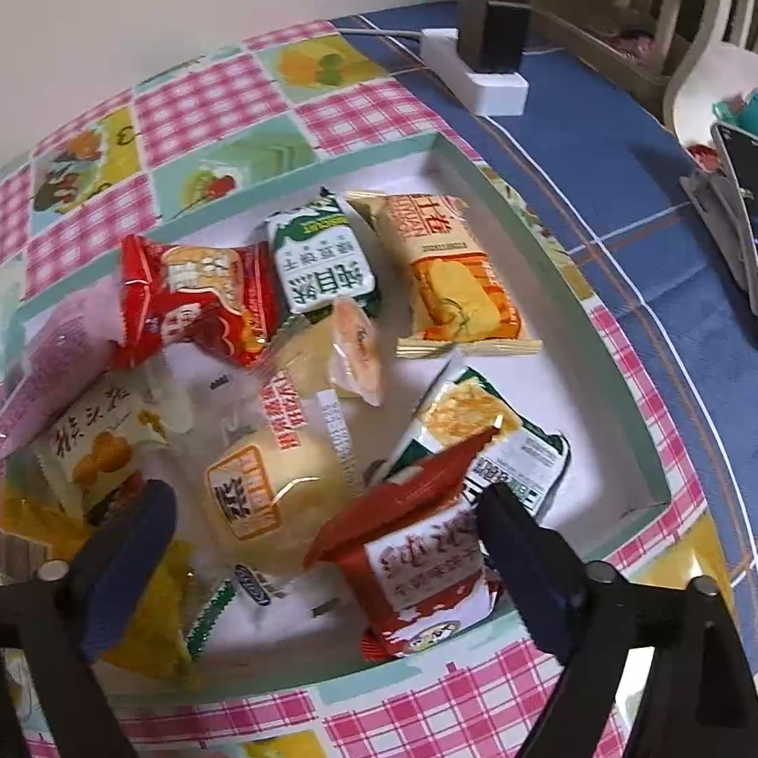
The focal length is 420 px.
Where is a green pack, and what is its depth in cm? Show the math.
Position in the image: (322, 270)
Opposite edges: (276, 273), (361, 243)
Span in the image = sqrt((361 - 276)^2 + (273 - 243)^2) = 90 px
Actual span ≈ 4.3 cm
Depth = focal length * actual span / span in the image = 420 * 4.3 / 90 = 20.1 cm
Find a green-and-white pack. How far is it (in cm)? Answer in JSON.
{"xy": [513, 454], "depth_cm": 13.2}
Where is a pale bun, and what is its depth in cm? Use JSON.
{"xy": [275, 488], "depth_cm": 13.3}
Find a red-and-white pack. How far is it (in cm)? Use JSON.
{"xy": [418, 569], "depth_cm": 10.7}
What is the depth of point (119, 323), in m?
0.165
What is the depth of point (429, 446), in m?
0.132
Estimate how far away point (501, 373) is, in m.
0.182
